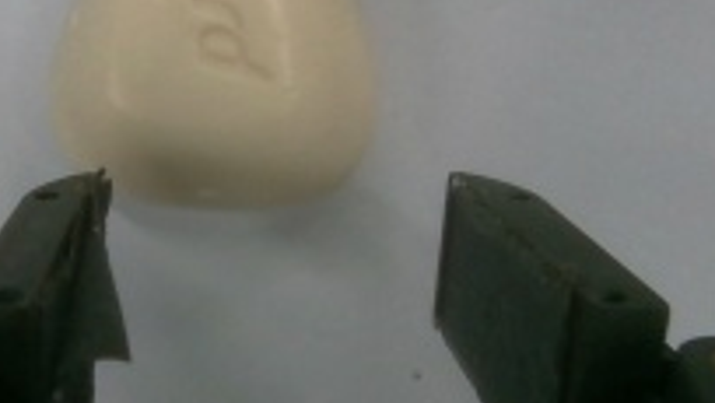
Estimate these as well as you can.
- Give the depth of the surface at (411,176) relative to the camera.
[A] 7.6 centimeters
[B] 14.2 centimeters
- B
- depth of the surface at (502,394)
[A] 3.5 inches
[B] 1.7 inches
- A
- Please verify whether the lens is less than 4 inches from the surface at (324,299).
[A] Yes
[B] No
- B
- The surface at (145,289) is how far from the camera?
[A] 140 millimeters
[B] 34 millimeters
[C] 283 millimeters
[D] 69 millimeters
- A
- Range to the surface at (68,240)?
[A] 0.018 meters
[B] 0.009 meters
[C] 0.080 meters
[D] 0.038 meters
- C
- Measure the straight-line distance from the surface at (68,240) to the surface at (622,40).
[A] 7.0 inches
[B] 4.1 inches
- B
